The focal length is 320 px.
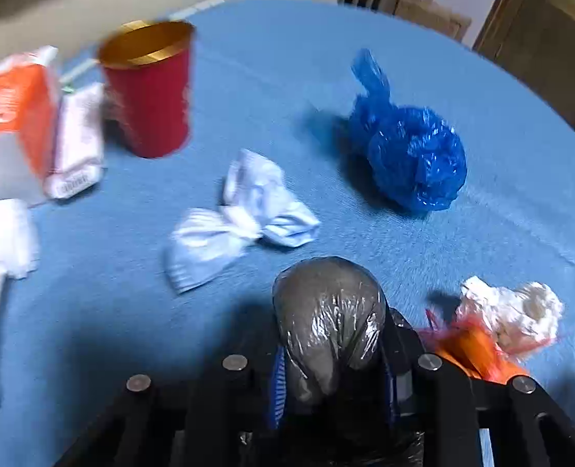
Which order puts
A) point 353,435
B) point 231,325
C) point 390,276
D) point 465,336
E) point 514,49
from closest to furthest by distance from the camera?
1. point 353,435
2. point 465,336
3. point 231,325
4. point 390,276
5. point 514,49

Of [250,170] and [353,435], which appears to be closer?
[353,435]

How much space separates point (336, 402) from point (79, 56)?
1.516 ft

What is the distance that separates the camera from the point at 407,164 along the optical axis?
17.6 centimetres

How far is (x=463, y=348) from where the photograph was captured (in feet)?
0.408

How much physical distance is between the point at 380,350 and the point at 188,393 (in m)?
0.059

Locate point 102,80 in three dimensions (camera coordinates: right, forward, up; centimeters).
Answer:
(-20.6, 27.1, 16.0)

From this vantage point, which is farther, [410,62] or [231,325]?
[410,62]

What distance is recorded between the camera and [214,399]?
6.8cm

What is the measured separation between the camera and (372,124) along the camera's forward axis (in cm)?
19.6

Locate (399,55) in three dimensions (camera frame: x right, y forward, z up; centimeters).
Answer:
(14.7, 36.4, 24.3)

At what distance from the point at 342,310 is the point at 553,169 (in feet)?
1.195

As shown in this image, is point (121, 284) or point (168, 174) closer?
point (121, 284)

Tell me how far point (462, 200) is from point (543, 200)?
118mm

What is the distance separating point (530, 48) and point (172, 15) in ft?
7.997

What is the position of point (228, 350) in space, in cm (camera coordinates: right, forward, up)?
(-3.1, 15.2, -5.9)

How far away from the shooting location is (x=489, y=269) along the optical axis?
0.631 feet

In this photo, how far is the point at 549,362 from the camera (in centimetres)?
15.3

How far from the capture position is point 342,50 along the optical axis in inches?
13.65

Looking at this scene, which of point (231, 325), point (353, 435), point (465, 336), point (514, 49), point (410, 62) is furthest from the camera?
point (514, 49)

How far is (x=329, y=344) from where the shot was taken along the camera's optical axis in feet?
0.313

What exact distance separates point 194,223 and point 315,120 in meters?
0.149

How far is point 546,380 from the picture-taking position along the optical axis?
5.76 inches
